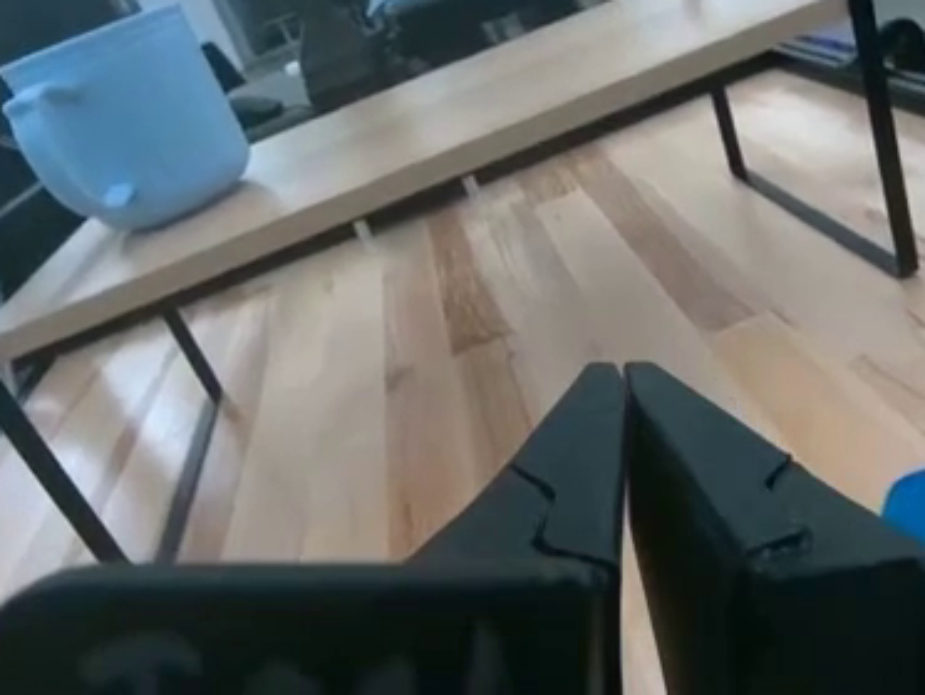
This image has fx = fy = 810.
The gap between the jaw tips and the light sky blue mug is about 32 cm.
